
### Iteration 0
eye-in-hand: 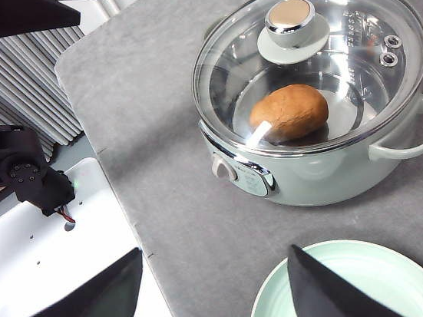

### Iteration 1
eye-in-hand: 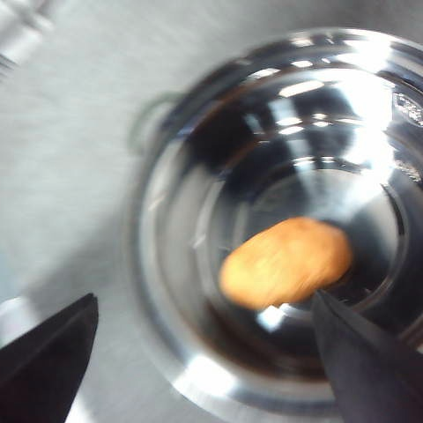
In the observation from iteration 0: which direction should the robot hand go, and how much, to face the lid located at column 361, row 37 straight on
right 0.17 meters / up 0.07 meters
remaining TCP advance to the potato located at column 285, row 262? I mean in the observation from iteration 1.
0.13 meters
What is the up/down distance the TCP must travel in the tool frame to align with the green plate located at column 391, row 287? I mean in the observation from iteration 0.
down 0.16 meters
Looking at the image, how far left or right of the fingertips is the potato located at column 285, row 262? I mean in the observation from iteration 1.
right 0.05 meters
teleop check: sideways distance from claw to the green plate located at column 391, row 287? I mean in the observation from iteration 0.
right 0.18 meters
